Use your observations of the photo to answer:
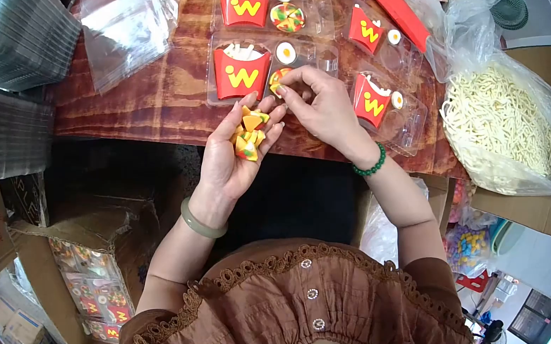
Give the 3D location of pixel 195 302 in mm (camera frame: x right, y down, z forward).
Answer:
(-72, 119, 162)

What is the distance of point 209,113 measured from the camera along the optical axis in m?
0.30

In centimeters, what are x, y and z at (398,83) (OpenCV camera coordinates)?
(24.2, -17.3, 35.1)

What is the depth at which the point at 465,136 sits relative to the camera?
0.40 metres

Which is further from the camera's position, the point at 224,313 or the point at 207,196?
the point at 207,196

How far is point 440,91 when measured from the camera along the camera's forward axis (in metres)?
0.40

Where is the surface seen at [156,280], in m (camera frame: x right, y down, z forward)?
(-0.182, 0.169, 0.266)

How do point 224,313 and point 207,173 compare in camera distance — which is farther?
point 207,173

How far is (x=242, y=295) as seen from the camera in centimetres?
18.4

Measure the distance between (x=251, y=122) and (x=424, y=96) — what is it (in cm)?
40.3

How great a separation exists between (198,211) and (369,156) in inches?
9.06

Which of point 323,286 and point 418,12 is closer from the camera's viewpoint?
point 323,286

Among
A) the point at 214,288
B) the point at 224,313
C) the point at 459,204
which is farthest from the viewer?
the point at 459,204

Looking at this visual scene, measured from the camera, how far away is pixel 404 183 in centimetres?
27.6

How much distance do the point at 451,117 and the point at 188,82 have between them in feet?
1.93

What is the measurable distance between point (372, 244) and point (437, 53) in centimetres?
61.8

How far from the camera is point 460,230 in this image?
3.446 ft

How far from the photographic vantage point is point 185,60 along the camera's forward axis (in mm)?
275

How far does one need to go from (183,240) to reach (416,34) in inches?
23.32

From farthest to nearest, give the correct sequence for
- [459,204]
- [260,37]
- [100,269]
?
[459,204], [100,269], [260,37]

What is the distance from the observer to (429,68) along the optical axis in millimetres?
380

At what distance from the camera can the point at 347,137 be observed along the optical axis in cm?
25.4

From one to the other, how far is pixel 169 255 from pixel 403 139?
0.46 m
